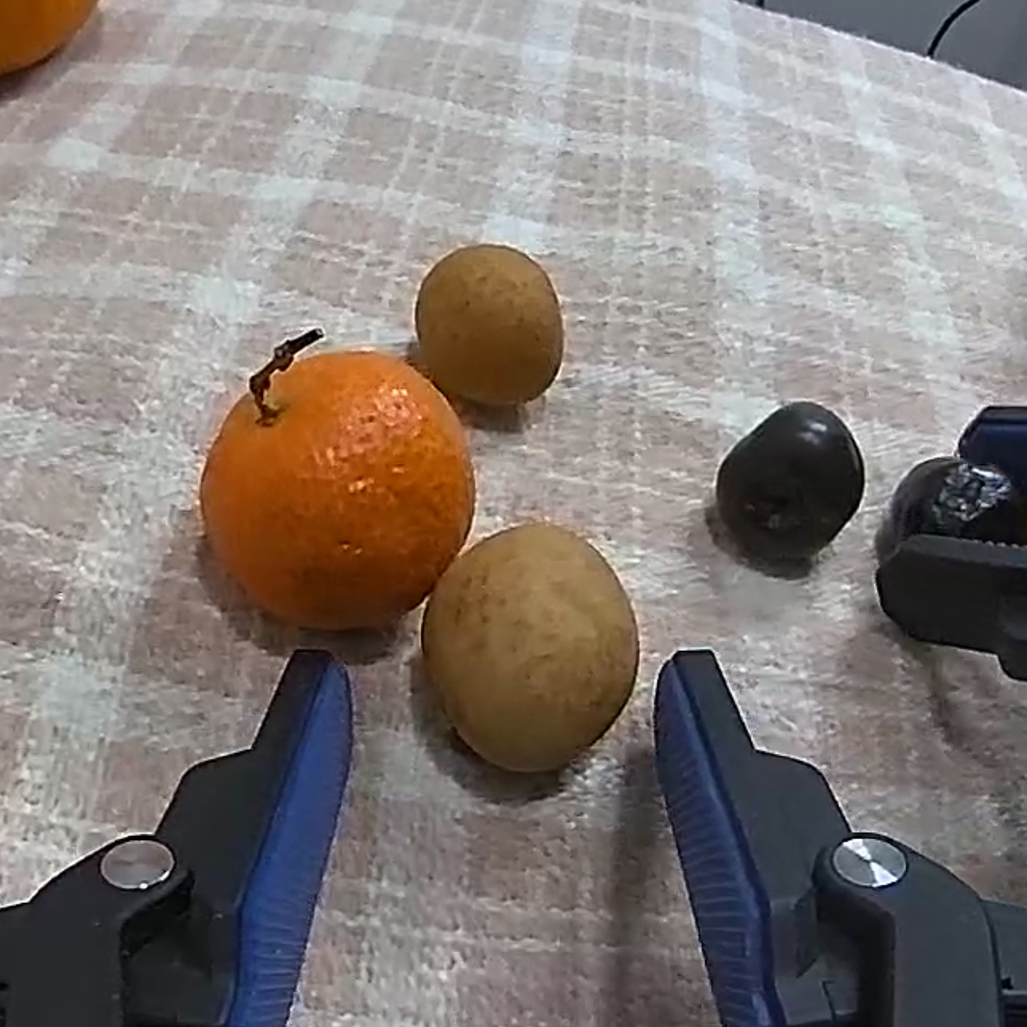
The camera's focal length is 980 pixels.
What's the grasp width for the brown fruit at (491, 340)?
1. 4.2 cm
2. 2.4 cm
2
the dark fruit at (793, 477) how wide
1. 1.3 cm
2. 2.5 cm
2
